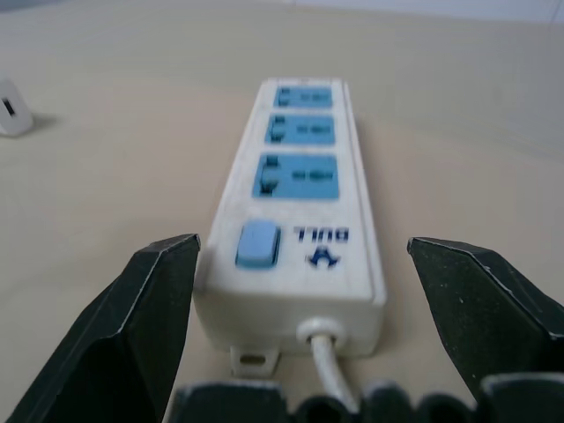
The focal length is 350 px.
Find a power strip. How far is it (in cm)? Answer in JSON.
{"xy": [288, 273], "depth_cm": 11.0}
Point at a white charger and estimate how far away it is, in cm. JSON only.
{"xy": [16, 119], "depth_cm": 25.2}
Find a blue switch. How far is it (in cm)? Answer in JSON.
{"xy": [257, 250], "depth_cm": 11.3}
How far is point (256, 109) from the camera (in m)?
0.205
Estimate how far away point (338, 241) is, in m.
0.122
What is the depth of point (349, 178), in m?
0.153
